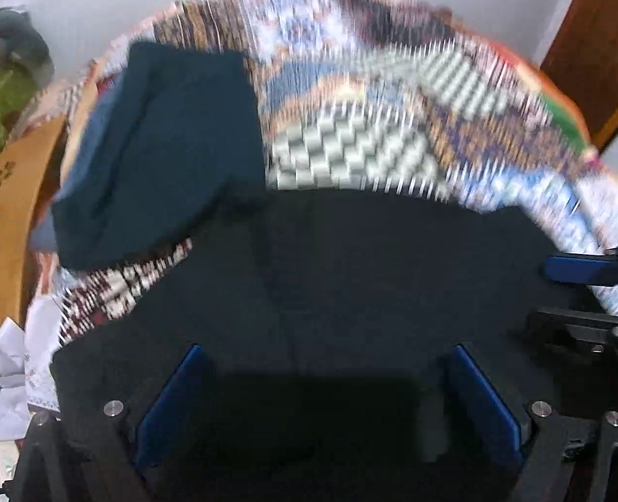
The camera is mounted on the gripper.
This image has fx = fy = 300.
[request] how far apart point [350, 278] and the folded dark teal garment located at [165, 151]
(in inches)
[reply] 10.4 inches
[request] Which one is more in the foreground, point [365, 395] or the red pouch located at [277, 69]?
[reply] Red pouch not found
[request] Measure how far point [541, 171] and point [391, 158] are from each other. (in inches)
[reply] 8.3 inches
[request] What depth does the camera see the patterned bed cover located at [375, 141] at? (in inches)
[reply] 9.9 inches
